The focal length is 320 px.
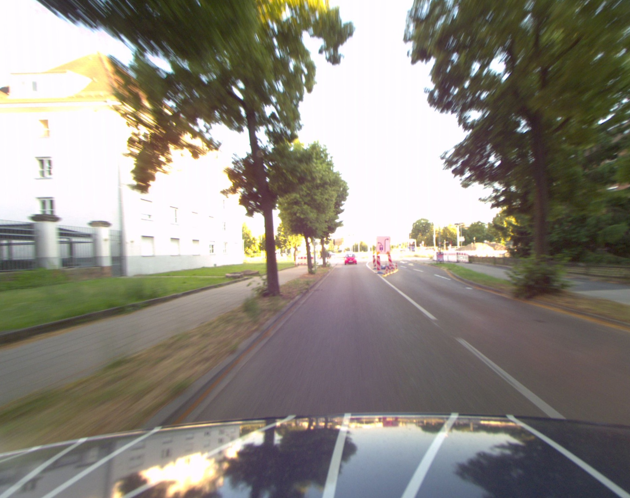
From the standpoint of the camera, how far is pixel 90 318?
8103 millimetres

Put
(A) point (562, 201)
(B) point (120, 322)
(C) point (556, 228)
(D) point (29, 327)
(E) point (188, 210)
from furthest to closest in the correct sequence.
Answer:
1. (E) point (188, 210)
2. (C) point (556, 228)
3. (A) point (562, 201)
4. (B) point (120, 322)
5. (D) point (29, 327)

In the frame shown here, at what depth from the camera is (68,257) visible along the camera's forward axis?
61.5 feet

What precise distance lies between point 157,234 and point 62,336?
20.5 meters

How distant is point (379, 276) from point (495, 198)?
31.9 feet

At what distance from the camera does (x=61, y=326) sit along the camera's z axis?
7499 mm

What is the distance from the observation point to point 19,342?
6239 mm

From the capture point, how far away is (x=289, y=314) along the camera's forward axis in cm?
886

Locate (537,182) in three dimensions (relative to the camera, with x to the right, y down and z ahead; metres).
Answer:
(6.54, -1.94, 8.61)

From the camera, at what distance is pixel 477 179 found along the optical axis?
9.43 metres

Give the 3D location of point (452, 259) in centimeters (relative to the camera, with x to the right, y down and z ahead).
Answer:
(1457, 111, 3168)

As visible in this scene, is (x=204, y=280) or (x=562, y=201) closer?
(x=562, y=201)

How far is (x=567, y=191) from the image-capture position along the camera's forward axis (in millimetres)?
9197

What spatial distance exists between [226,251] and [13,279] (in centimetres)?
2475

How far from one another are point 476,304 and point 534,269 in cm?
221

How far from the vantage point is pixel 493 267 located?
21.8 m

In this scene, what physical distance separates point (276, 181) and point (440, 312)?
7.07m

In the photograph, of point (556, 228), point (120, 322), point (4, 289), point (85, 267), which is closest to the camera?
point (120, 322)

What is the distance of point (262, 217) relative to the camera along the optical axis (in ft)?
34.3

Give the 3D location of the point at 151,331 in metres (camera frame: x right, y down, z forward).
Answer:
(-3.47, 1.79, 7.22)

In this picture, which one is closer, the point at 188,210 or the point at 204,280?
the point at 204,280

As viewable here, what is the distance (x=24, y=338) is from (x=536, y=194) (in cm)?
1237

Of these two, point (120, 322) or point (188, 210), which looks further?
point (188, 210)
